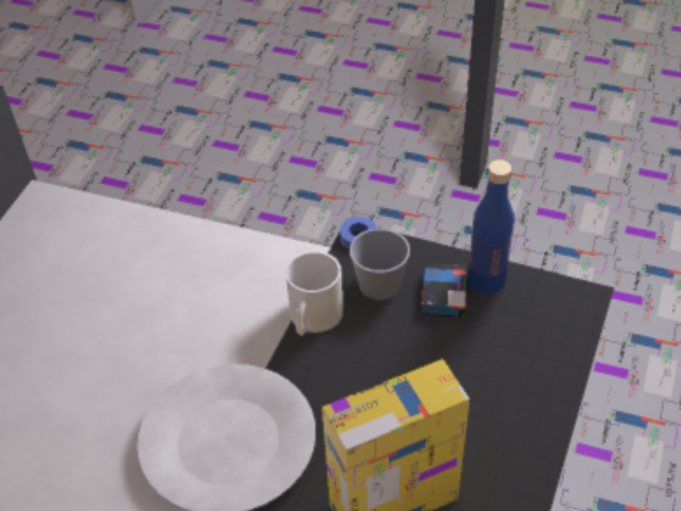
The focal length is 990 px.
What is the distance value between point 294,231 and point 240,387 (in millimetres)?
1513

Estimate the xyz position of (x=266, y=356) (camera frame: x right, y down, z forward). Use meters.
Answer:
(-0.108, 0.148, 1.458)

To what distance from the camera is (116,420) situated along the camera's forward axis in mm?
1387

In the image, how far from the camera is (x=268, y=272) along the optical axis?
1.57 metres

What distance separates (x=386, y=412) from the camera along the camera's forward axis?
1108mm

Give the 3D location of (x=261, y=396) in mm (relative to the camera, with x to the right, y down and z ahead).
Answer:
(-112, 199, 1397)

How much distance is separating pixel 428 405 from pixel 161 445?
1.387ft

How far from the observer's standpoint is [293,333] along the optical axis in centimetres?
148.5

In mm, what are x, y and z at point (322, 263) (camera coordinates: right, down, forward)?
(-26, 12, 1485)

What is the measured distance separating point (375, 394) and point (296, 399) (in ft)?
0.91

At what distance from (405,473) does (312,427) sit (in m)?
0.21

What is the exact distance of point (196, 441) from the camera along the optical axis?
135.3cm

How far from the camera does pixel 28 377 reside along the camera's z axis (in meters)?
1.45

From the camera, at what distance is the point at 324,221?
2923mm

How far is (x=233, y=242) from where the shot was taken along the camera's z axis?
162.0cm

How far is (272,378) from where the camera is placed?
4.616ft

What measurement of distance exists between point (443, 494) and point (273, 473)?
228mm
